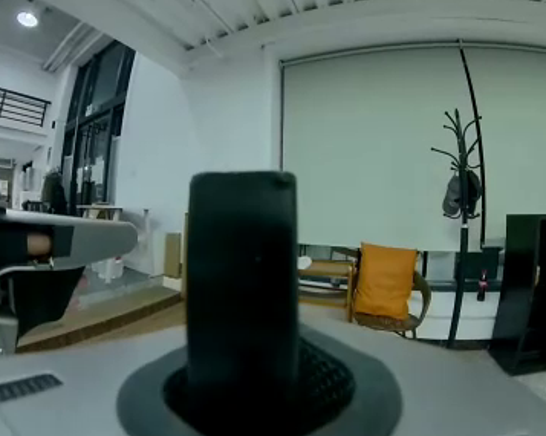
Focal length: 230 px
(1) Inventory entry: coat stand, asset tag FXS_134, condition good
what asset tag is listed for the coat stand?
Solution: FXS_134
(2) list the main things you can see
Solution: There's a chair with an orange cushion, a large pale blind, a coat stand and a black upright object in front.
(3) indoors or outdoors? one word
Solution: Indoors
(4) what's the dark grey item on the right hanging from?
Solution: the coat stand
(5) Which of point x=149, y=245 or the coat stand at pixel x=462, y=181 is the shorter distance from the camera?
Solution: coat stand at pixel x=462, y=181
